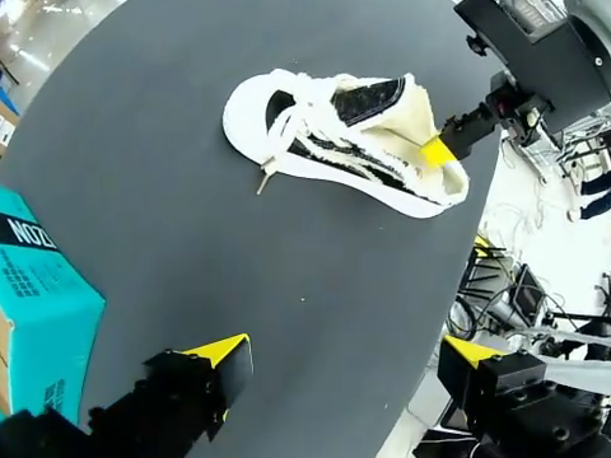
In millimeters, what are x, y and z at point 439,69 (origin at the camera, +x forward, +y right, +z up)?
(333, 200, 260)

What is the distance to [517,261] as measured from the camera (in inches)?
33.62

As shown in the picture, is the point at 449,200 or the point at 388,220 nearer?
the point at 449,200

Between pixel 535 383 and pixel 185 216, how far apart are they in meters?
0.277

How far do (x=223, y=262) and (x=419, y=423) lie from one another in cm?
136.5

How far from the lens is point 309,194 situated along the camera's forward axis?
0.268 m

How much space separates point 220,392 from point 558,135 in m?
2.022

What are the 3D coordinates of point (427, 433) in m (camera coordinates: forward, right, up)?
(0.971, 0.579, -1.044)

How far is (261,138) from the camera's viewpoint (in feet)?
0.741

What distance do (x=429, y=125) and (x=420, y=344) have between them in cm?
23.8

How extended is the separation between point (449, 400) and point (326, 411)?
80.8 cm

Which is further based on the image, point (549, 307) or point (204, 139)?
point (549, 307)

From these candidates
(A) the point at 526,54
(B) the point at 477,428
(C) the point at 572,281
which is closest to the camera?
(B) the point at 477,428

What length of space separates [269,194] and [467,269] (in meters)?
1.096

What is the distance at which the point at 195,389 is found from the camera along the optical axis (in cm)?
6.8

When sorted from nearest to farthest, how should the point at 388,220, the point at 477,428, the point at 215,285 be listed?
the point at 477,428, the point at 215,285, the point at 388,220

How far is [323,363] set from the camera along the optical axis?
24.6cm

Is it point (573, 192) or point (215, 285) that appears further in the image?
point (573, 192)

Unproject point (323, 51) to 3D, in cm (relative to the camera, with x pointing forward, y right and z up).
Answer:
(29.7, 1.5, 23.3)

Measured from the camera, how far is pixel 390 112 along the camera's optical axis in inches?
6.60

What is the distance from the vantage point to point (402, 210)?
0.908 feet

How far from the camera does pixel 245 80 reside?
0.273m

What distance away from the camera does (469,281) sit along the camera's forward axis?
3.359ft
